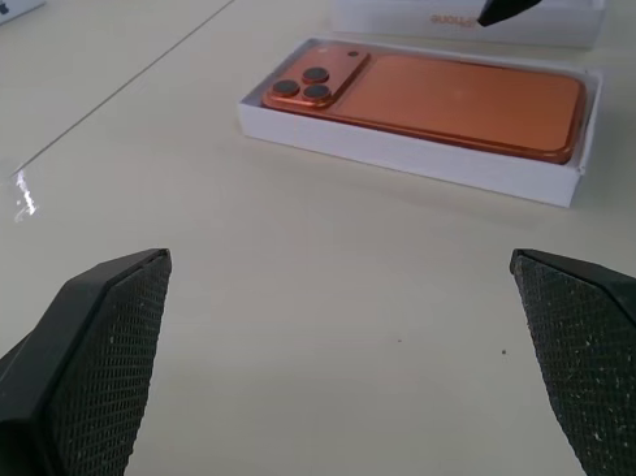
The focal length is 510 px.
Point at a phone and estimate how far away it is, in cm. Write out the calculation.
Location: (523, 113)
Edge pixels: (282, 71), (580, 122)
Size in pixels = √((580 - 282)² + (122 - 71)²) = 302 px
True size ≈ 15.7 cm
Distance = focal length · true size / size in pixels = 510 · 15.7 / 302 = 26.5 cm
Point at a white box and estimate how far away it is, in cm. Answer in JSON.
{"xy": [546, 182], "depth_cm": 21.8}
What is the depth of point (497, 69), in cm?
27.5
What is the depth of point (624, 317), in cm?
6.9
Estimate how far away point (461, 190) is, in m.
0.239
